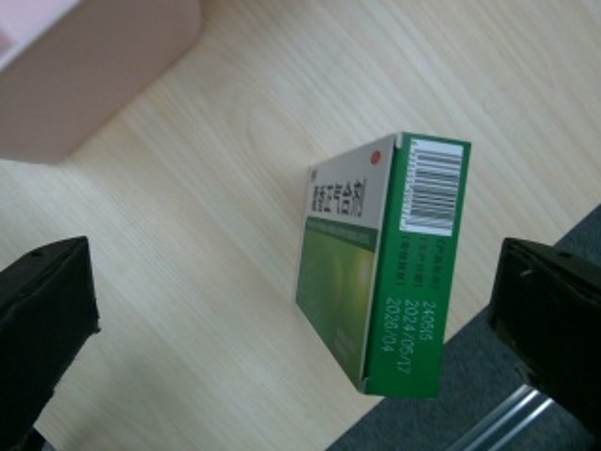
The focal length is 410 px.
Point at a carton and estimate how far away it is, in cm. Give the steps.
Location: (379, 261)
Endpoints: (361, 392), (393, 135)
Apparent size = sqrt((393 - 361)**2 + (392 - 135)**2) = 259 px
Physical size ~ 8.8 cm
Distance from the camera = focal length * physical size / apparent size = 410 * 8.8 / 259 = 13.9 cm
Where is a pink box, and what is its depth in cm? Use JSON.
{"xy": [17, 78], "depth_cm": 15.6}
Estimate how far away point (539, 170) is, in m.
0.286
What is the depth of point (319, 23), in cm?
27.2
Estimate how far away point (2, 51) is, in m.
0.263
